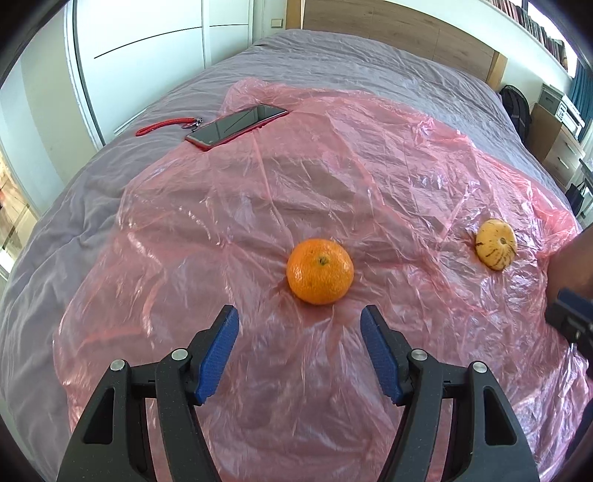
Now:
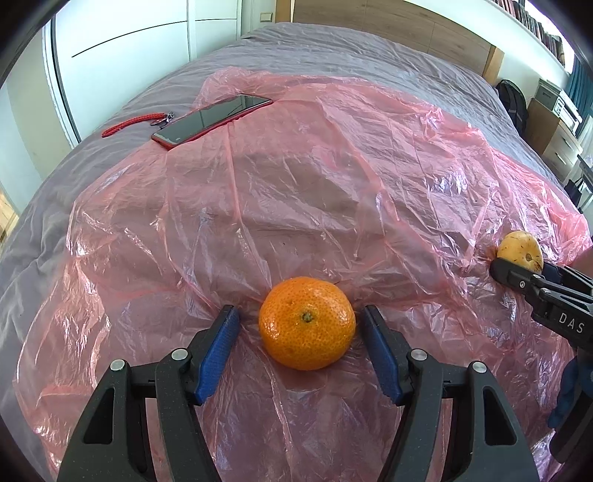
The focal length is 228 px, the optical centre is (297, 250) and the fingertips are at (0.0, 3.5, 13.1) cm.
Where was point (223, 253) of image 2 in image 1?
[258, 223]
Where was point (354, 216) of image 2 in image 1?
[352, 202]
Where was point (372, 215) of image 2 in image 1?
[364, 202]
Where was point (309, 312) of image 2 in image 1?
[324, 258]
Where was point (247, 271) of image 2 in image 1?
[276, 235]
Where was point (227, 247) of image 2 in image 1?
[261, 220]
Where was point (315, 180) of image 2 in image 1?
[324, 177]
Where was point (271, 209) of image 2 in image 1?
[292, 196]
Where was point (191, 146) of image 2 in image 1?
[226, 148]
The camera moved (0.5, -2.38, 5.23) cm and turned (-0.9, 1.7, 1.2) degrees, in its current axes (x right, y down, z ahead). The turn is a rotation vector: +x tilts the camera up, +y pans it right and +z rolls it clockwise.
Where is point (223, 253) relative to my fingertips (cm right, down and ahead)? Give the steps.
In image 1: (258, 223)
Lens distortion: small
Without the rotation = (258, 223) rotated by (0.9, -1.7, -1.2) degrees = (250, 220)
Shift in y = 220 − 253 = -33 px
Pixels from centre = 220 − 250 = -30 px
Depth = (focal length × move down − pixels from centre × move ahead) / shift = (228 × (-2.38) − (-30) × 5.23) / (-33) = (-542.64 − (-156.9)) / (-33) = -385.74 / (-33) = 11.7 cm
Right of the camera = (x − centre x) × depth / focal length = (223 − 297) × 11.7 / 228 = -3.8 cm
Down from the camera = (y − centre y) × depth / focal length = (253 − 250) × 11.7 / 228 = 0.2 cm
From the fingertips = (right, down, depth) − fingertips = (-3.8, 0.2, 11.7) − (0.0, 3.5, 13.1) = (-3.8, -3.3, -1.4) cm
Between the fingers? no
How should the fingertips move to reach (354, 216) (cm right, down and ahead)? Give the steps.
In image 1: (352, 202)
Lens distortion: too large to triangulate
Estimated depth ≈ 13.6 cm
Right of the camera = (x − centre x) × depth / focal length = (354 − 297) × 13.6 / 228 = 3.4 cm
Down from the camera = (y − centre y) × depth / focal length = (216 − 250) × 13.6 / 228 = -2.0 cm
From the fingertips = (right, down, depth) − fingertips = (3.4, -2.0, 13.6) − (0.0, 3.5, 13.1) = (3.4, -5.5, 0.5) cm
Between the fingers? no
